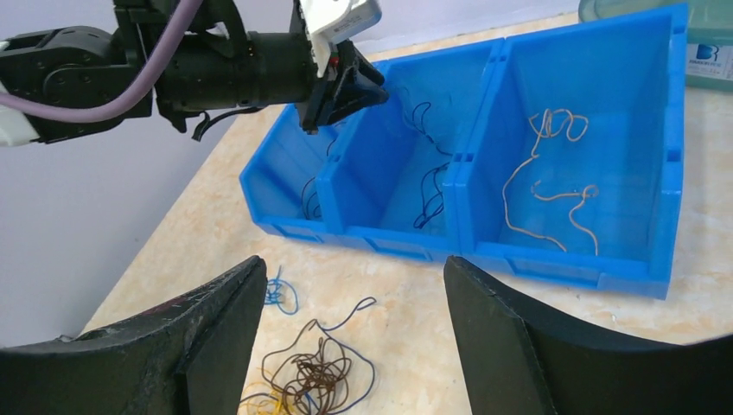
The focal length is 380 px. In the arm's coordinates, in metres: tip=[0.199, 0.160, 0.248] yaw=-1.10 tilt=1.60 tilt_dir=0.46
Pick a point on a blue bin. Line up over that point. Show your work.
Blue bin: pixel (599, 69)
Spot straight below the gripper: (490, 406)
Error right in the picture ≈ 0.190 m
Error up in the picture ≈ 0.275 m
Picture right, in the arm's axes = (cos(yaw), sin(yaw)) = (cos(-1.10), sin(-1.10)) = (0.454, -0.891)
Picture up, in the arm's axes = (-sin(yaw), cos(yaw)) = (0.891, 0.454)
Move = error right × picture right + error up × picture up = 0.190 × (0.454, -0.891) + 0.275 × (0.891, 0.454) = (0.331, -0.044) m
New position = tip + move = (0.199, 0.160) + (0.331, -0.044) = (0.530, 0.116) m
Length of the move = √(0.331² + (-0.044)²) = 0.334 m
Already lined up (within 0.02 m)? 0.334 ≥ 0.02, so no
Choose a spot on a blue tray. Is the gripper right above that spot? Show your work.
Blue tray: pixel (334, 192)
Spot straight below the gripper: (490, 406)
Error right in the picture ≈ -0.102 m
Error up in the picture ≈ 0.203 m
Picture right, in the arm's axes = (cos(yaw), sin(yaw)) = (cos(-1.10), sin(-1.10)) = (0.454, -0.891)
Picture up, in the arm's axes = (-sin(yaw), cos(yaw)) = (0.891, 0.454)
Move = error right × picture right + error up × picture up = -0.102 × (0.454, -0.891) + 0.203 × (0.891, 0.454) = (0.135, 0.183) m
New position = tip + move = (0.199, 0.160) + (0.135, 0.183) = (0.334, 0.343) m
Length of the move = √(0.135² + 0.183²) = 0.227 m
Lined up (within 0.02 m)? 0.227 ≥ 0.02, so no
